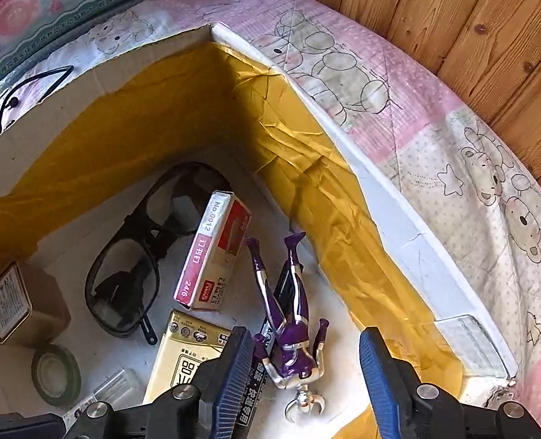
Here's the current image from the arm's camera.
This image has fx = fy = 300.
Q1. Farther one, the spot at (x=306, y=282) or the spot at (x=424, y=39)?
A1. spot at (x=424, y=39)

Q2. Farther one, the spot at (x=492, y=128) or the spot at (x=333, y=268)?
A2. spot at (x=492, y=128)

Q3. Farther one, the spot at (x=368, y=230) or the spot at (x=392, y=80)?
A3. spot at (x=392, y=80)

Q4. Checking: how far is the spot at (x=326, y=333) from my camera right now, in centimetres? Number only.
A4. 17.5

